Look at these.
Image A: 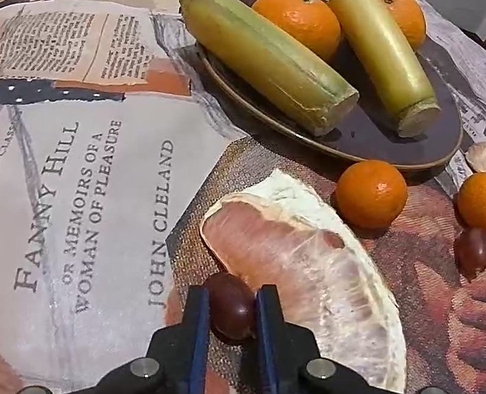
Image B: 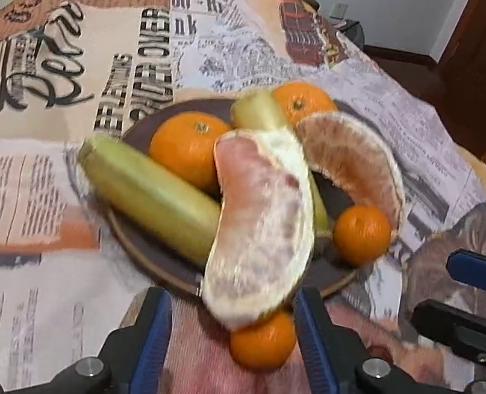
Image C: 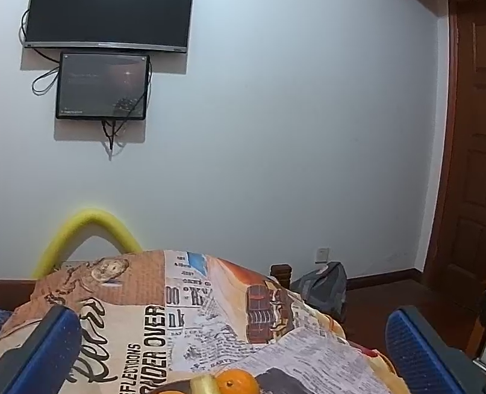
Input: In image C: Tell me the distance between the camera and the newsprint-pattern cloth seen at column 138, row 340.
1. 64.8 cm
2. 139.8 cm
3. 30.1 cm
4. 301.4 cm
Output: 1
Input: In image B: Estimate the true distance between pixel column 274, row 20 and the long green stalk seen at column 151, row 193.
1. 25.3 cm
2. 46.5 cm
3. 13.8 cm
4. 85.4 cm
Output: 2
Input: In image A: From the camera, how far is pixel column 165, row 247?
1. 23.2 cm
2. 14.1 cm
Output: 2
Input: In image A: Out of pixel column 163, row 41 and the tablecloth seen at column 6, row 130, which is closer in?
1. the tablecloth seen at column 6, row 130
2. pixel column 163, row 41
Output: 1
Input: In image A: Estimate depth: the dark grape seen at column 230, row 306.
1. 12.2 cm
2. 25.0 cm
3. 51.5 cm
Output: 1
